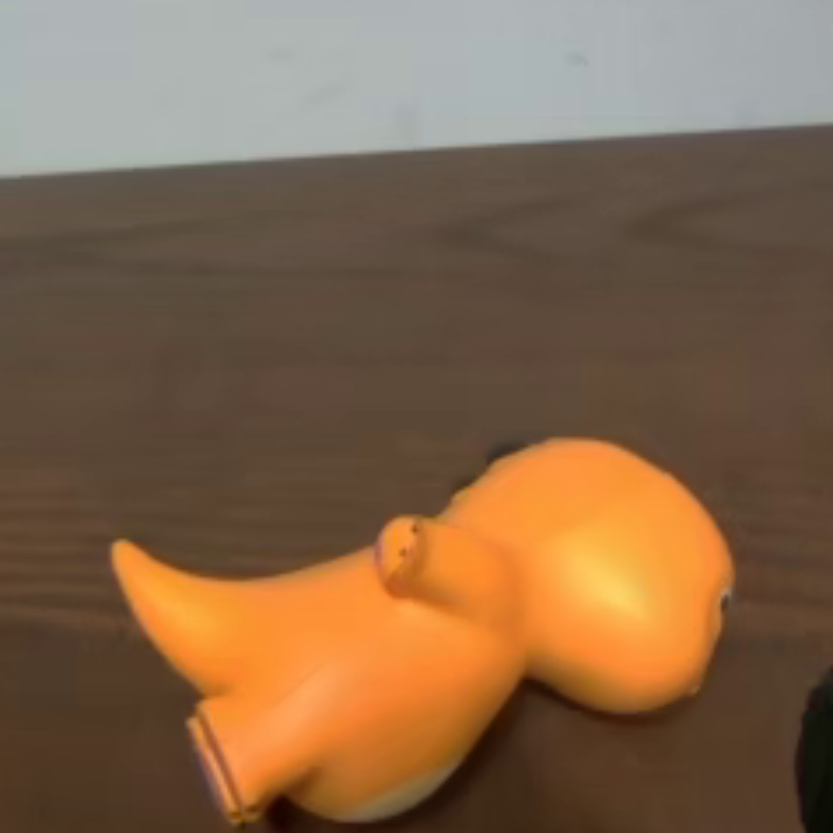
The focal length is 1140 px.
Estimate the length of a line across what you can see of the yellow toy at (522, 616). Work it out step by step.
Physical span ≈ 12.9 cm
Opposite edges: (201, 691), (729, 568)
Span in the image = √((729 - 201)² + (691 - 568)²) = 542 px
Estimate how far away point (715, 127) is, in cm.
57.2
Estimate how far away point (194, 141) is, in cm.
62.4
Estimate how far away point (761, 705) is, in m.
0.288
